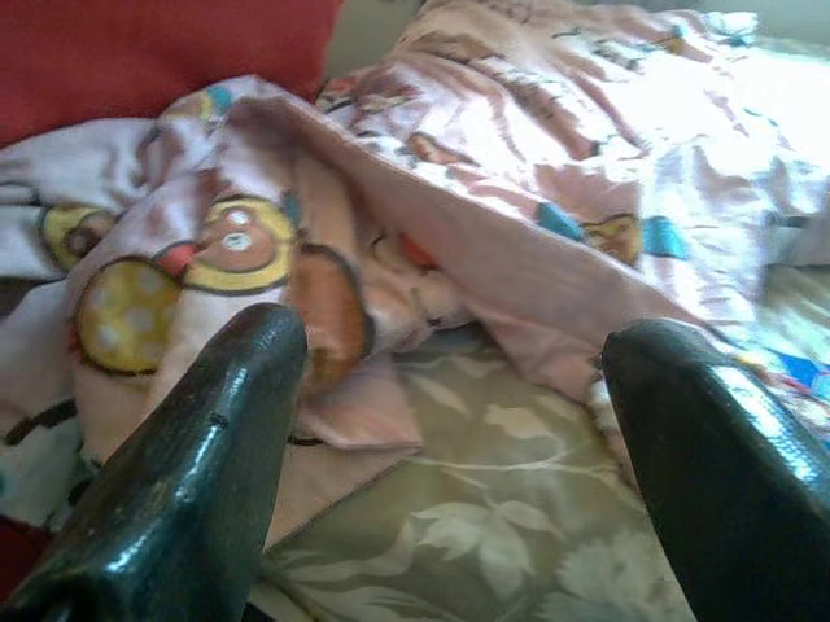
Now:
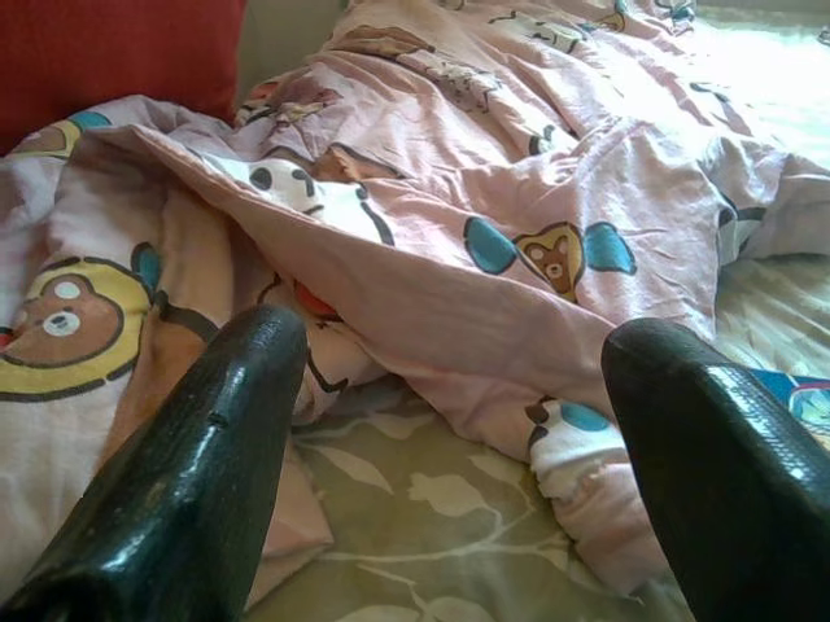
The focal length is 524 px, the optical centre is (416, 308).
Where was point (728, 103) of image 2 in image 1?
[777, 127]
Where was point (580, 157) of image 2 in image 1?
[642, 159]
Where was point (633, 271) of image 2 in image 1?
[686, 258]
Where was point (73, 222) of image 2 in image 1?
[235, 168]
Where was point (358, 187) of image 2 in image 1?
[446, 169]
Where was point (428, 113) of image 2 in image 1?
[499, 113]
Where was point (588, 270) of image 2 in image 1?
[643, 255]
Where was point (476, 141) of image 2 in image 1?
[542, 141]
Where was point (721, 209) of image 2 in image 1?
[769, 213]
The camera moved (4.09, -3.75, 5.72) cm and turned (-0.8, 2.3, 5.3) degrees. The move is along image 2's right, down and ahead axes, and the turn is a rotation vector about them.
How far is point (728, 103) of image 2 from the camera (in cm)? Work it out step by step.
Same point in image 1: (777, 127)
Lens distortion: small
Without the rotation = (777, 127) rotated by (0.8, -2.3, -5.3) degrees = (731, 93)
Parallax in y = 93 − 103 = -10 px
Pixels from centre = 93 − 308 = -215 px
Depth = (focal length × move down − pixels from centre × move ahead) / parallax = (524 × (-3.75) − (-215) × 5.72) / (-10) = (-1965 − (-1229.8)) / (-10) = -735.2 / (-10) = 73.5 cm
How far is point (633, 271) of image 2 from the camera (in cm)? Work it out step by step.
Same point in image 1: (686, 258)
Lens distortion: small
Without the rotation = (686, 258) rotated by (0.8, -2.3, -5.3) degrees = (654, 228)
Parallax in y = 228 − 271 = -43 px
Pixels from centre = 228 − 308 = -80 px
Depth = (focal length × move down − pixels from centre × move ahead) / parallax = (524 × (-3.75) − (-80) × 5.72) / (-43) = (-1965 − (-457.6)) / (-43) = -1507.4 / (-43) = 35.1 cm
